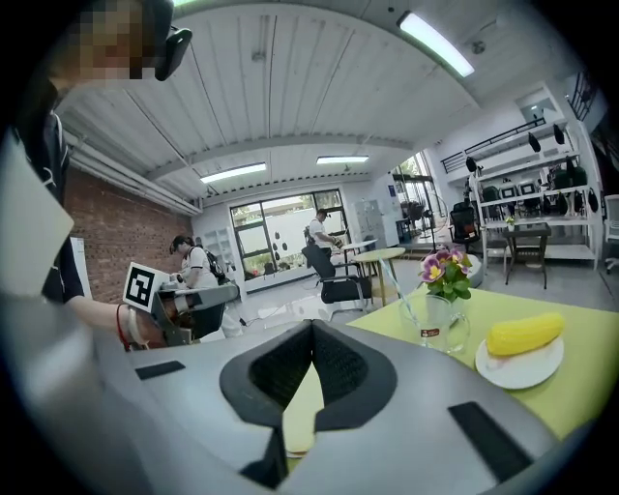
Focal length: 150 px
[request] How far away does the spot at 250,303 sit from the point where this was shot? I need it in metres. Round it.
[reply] 3.15 m
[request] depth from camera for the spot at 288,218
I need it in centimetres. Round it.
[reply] 440 cm
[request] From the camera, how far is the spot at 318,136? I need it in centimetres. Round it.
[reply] 230 cm
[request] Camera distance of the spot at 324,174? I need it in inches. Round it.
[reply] 163 in
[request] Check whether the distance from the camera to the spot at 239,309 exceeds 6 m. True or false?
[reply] false
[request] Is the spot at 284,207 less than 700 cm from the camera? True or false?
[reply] true
